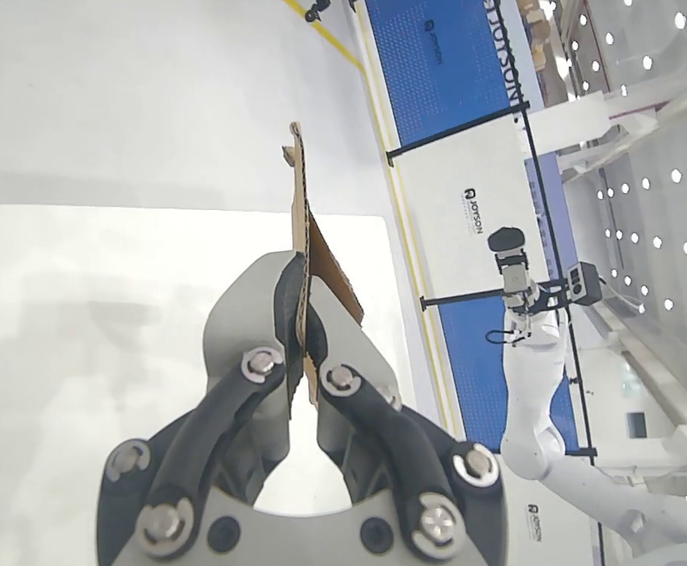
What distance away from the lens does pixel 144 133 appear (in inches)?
41.07

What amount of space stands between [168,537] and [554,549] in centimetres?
434.2

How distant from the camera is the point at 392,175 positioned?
11.056ft

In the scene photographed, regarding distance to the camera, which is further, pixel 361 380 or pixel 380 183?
pixel 380 183

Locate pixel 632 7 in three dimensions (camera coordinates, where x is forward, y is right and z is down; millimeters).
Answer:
(4163, 3402, -3226)

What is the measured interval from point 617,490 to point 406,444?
0.89 meters

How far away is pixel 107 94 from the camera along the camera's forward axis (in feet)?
3.09

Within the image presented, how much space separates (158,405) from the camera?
0.29 meters

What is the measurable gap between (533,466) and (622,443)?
5.52 m

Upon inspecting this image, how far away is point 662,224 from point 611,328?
1.77 metres

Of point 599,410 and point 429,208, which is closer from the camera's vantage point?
point 429,208

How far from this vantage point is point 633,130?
13.453 feet

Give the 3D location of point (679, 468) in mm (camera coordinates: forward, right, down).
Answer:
(4569, 4241, 2327)

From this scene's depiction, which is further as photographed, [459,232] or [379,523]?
[459,232]

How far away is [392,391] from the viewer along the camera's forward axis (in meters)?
0.09

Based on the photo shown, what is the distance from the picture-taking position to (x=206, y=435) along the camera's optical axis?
0.232 ft

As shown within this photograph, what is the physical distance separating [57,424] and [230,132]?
1.43 m

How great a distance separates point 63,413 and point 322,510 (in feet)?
1.39

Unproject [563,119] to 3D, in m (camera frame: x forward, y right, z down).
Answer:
(4.065, 2.417, -1.797)

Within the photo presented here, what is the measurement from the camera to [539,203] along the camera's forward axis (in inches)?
117.16

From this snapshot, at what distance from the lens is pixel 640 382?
5.23 metres

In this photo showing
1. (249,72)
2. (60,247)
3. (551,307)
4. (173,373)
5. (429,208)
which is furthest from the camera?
(429,208)

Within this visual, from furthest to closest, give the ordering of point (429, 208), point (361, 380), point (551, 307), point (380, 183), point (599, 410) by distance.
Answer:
point (599, 410)
point (429, 208)
point (380, 183)
point (551, 307)
point (361, 380)
